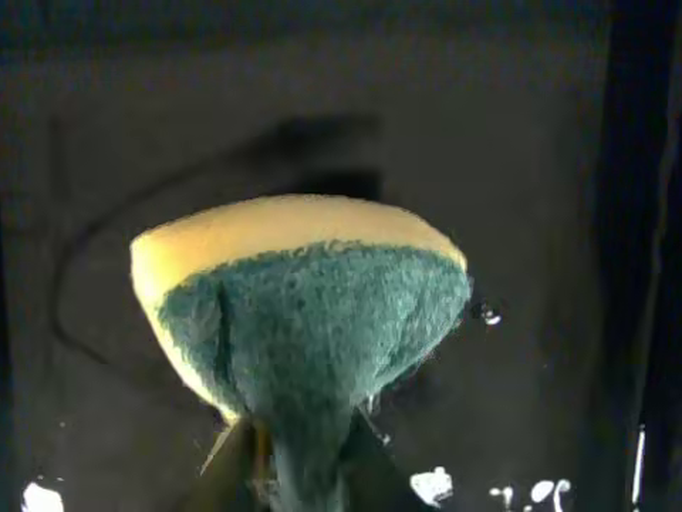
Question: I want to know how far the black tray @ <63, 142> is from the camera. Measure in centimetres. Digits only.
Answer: 10.4

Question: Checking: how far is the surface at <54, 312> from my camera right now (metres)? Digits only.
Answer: 0.110

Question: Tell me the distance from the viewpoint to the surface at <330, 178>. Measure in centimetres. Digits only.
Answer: 10.9

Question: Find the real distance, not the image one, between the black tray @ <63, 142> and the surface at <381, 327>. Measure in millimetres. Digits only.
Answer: 86

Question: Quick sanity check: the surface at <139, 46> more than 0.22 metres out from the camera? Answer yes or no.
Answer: No.

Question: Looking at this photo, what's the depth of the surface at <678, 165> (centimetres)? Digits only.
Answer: 10.8

